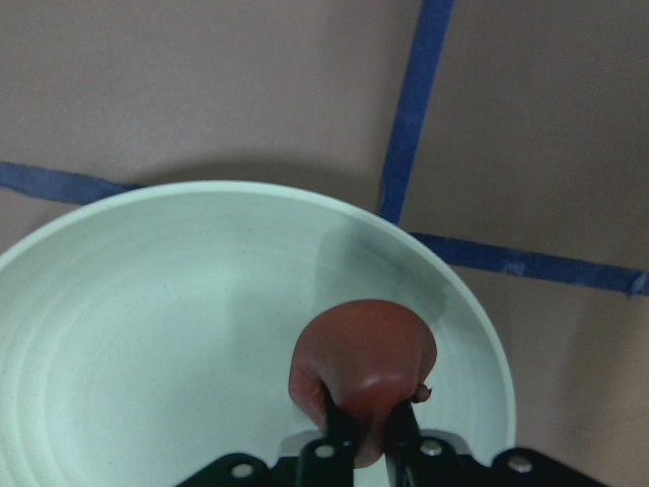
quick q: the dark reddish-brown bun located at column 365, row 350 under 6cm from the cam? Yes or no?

No.

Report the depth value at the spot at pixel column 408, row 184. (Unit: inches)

6.5in.

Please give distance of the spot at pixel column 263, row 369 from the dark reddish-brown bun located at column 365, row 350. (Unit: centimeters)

5.5cm.

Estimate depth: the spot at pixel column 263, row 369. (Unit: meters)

0.177m.

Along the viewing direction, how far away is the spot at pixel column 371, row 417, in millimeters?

133mm.

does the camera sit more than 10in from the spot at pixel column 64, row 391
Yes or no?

No.

